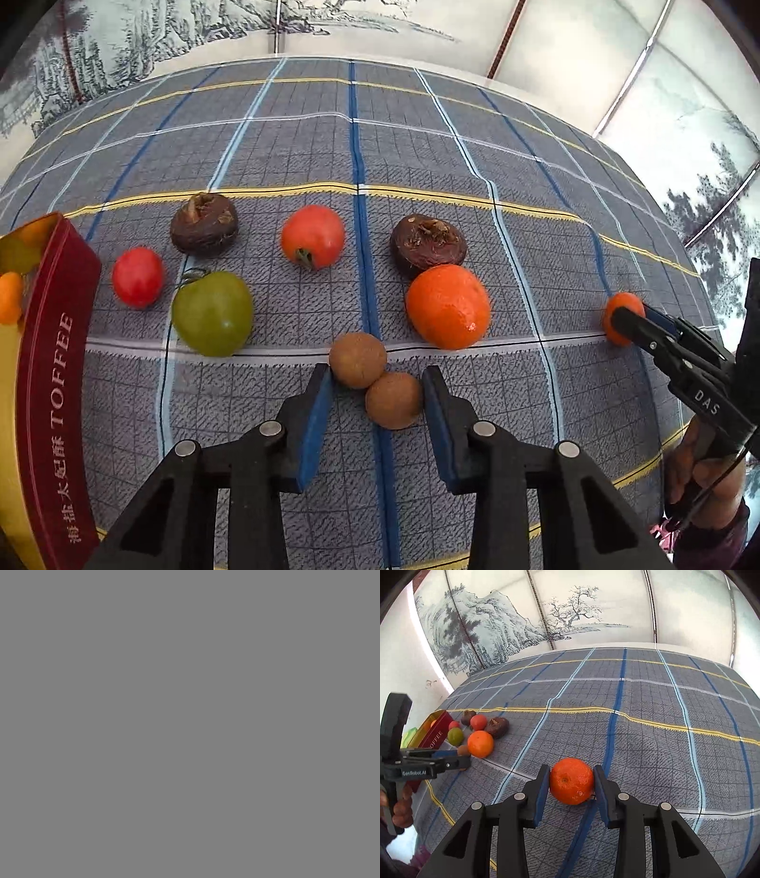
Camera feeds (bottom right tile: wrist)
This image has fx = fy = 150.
(1) Is the width of the mandarin at 571,780 above 60 mm? Write 1 for yes and 0 for no.
Solution: 0
(2) Could you work out the distance between the plaid worktop at 653,740 and the mandarin at 571,780?
Solution: Approx. 102 mm.
